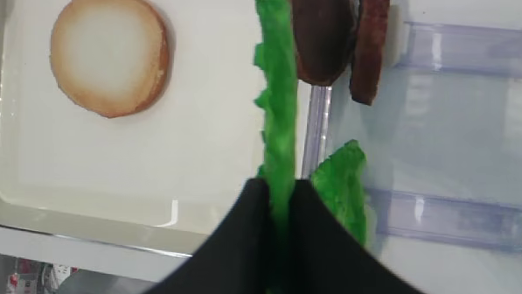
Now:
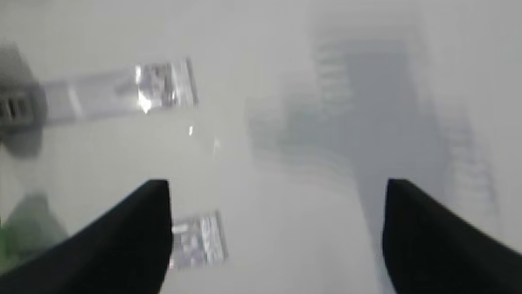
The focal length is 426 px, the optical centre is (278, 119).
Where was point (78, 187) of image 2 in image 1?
[419, 131]
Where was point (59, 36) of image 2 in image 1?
out of view
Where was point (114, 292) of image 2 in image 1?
on the gripper
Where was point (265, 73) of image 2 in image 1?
out of view
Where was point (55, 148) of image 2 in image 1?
[410, 87]
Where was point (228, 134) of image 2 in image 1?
out of view
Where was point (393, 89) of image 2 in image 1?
out of view
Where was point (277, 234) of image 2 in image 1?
out of view
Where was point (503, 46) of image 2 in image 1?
out of view
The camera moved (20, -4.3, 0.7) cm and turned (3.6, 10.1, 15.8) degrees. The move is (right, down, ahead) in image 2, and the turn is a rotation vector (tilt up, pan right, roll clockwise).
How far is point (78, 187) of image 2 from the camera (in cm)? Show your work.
Same point in image 1: (419, 131)
Lens distortion: small
With the camera's turn undone = (419, 131) rotated by (-3.6, -10.1, -15.8) degrees = (342, 129)
Disparity in x = 342 - 78 = 264 px
Pixels from centre = 342 - 278 = 64 px
Depth = (focal length * move right - pixels from centre * move ahead) / disparity = (426 * 20 - 64 * 0.7) / 264 = (8520 - 44.8) / 264 = 8475.2 / 264 = 32.1 cm
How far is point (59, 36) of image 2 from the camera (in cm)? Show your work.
Same point in image 1: out of view, so can't triangulate
Depth by eye ~ 31.8 cm
